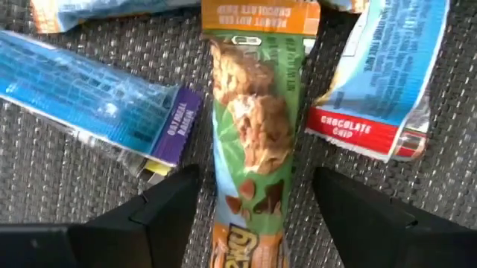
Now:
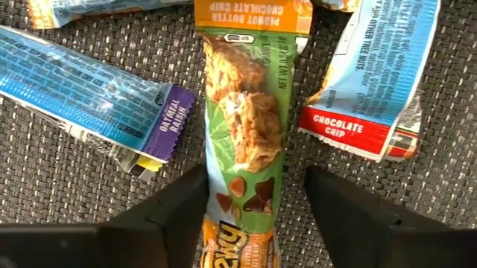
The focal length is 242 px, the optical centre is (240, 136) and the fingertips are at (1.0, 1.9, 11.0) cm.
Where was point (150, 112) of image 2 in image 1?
[157, 116]
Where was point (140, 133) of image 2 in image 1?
[148, 137]
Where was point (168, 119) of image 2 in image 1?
[176, 122]
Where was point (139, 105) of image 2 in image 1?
[147, 109]
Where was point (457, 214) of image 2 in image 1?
[463, 211]
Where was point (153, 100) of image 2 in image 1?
[160, 104]
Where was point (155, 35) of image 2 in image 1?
[160, 38]
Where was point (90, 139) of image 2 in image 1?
[98, 144]
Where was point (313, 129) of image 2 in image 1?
[320, 131]
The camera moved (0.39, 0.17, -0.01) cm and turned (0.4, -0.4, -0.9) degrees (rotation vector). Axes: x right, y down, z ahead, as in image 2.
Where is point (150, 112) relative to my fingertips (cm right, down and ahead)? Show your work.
Same point in image 1: (157, 116)
Lens distortion: small
With the camera's turn undone = (157, 116) rotated by (-0.4, 0.4, 0.9) degrees = (159, 116)
Disparity in x = 159 - 150 = 9 px, too small to triangulate
Depth ≈ 9.4 cm
Right of the camera = (x - centre x) × depth / focal length = (150 - 240) × 9.4 / 242 = -3.5 cm
Down from the camera = (y - centre y) × depth / focal length = (112 - 136) × 9.4 / 242 = -0.9 cm
From the fingertips = (right, down, depth) - fingertips = (-3.5, -0.9, 9.4) - (1.0, 1.9, 11.0) = (-4.5, -2.8, -1.6) cm
If I closed now, would that point be between the fingertips? no
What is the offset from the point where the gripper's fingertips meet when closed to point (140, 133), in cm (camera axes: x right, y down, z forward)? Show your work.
Same point in image 1: (148, 137)
Lens distortion: small
With the camera's turn undone = (148, 137) rotated by (-0.4, 0.4, 0.9) degrees = (150, 137)
Disparity in x = 150 - 140 = 10 px
Pixels from centre = 150 - 240 = -90 px
Depth = (focal length × move right - pixels from centre × move ahead) / disparity = (242 × 0.39 - (-90) × (-0.01)) / 10 = (94.38 - 0.9) / 10 = 93.48 / 10 = 9.3 cm
Right of the camera = (x - centre x) × depth / focal length = (140 - 240) × 9.3 / 242 = -3.8 cm
Down from the camera = (y - centre y) × depth / focal length = (133 - 136) × 9.3 / 242 = -0.1 cm
From the fingertips = (right, down, depth) - fingertips = (-3.8, -0.1, 9.3) - (1.0, 1.9, 11.0) = (-4.8, -2.0, -1.7) cm
If I closed now, would that point be between the fingertips? no
